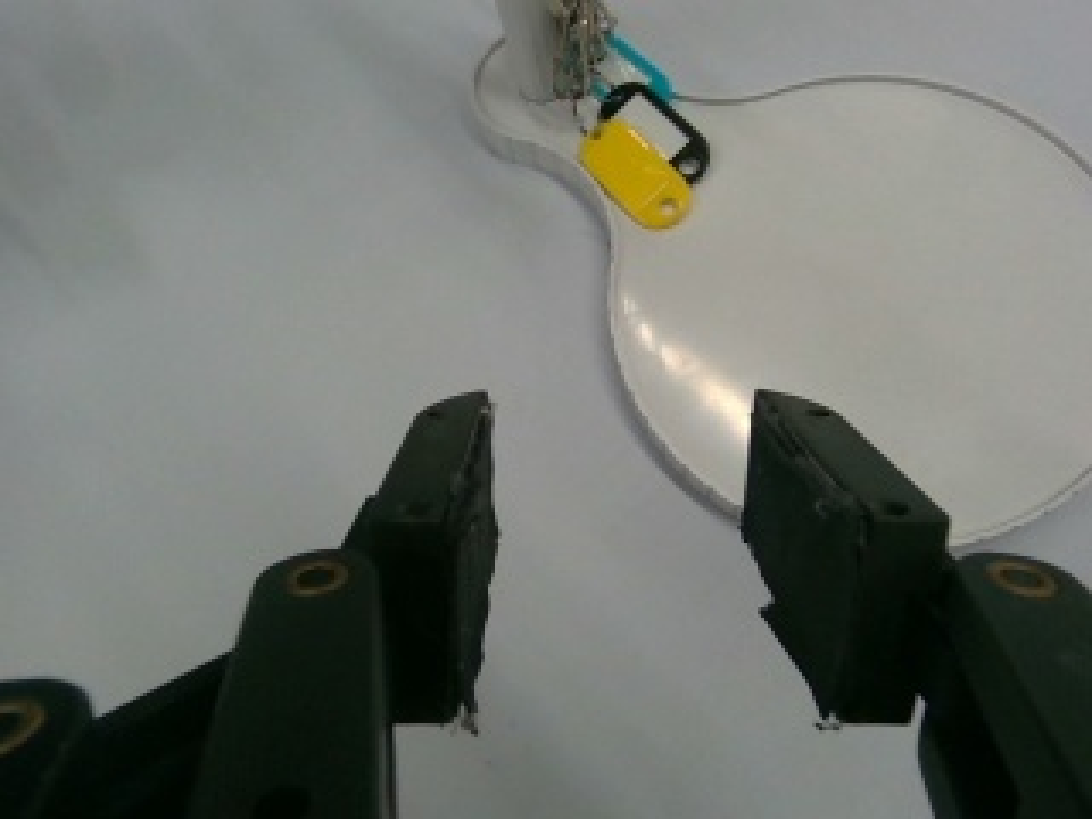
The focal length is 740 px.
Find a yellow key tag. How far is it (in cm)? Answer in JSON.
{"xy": [622, 162], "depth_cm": 26.6}
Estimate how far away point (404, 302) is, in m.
0.28
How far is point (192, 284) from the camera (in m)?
0.30
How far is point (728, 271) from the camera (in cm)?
25.2
